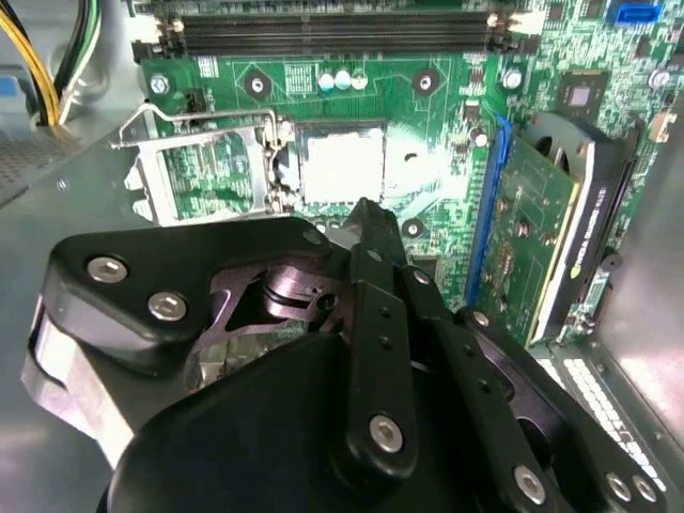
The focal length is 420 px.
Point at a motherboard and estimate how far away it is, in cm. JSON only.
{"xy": [504, 125], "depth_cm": 18.4}
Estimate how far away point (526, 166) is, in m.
0.17
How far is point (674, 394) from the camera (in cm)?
21.4
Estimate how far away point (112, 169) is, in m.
0.17
